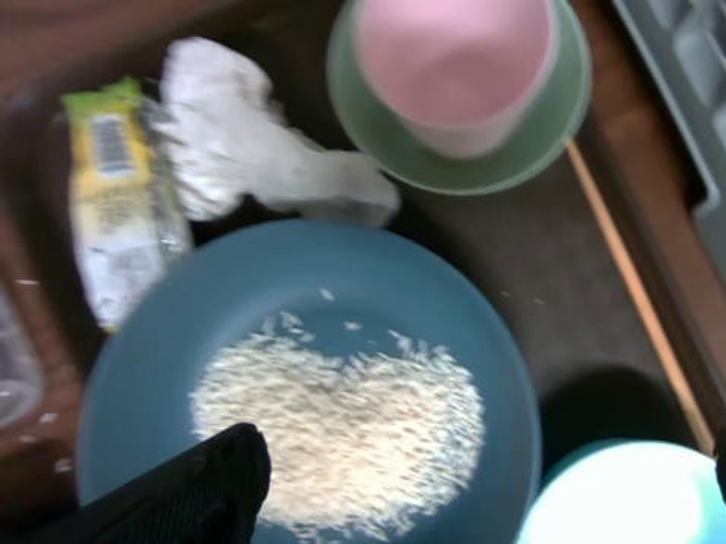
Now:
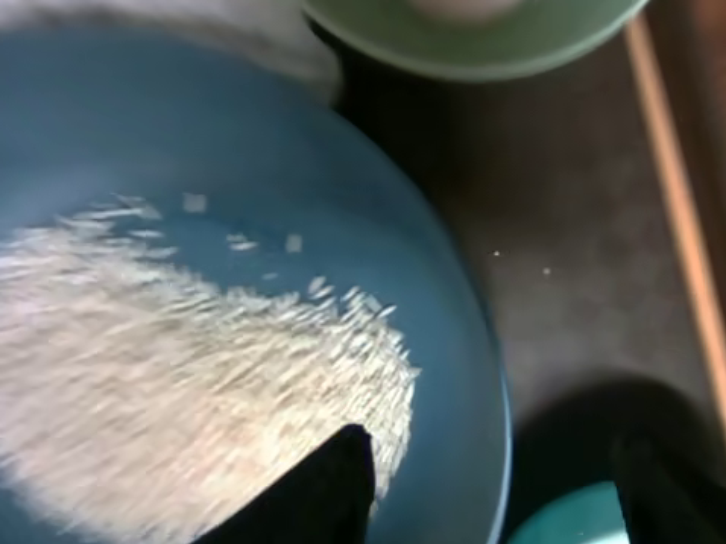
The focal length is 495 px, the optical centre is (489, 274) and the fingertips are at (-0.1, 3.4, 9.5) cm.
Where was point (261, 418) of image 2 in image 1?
[385, 431]
